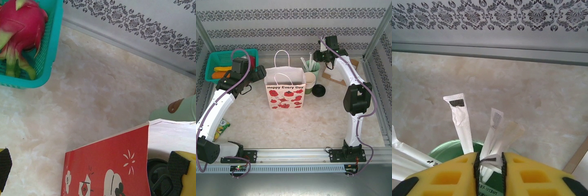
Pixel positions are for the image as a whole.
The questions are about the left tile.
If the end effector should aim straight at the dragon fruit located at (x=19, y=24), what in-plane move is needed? Approximately 13.7 centimetres to the left and 6.7 centimetres up.
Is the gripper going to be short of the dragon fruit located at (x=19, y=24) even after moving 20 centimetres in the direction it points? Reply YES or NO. YES
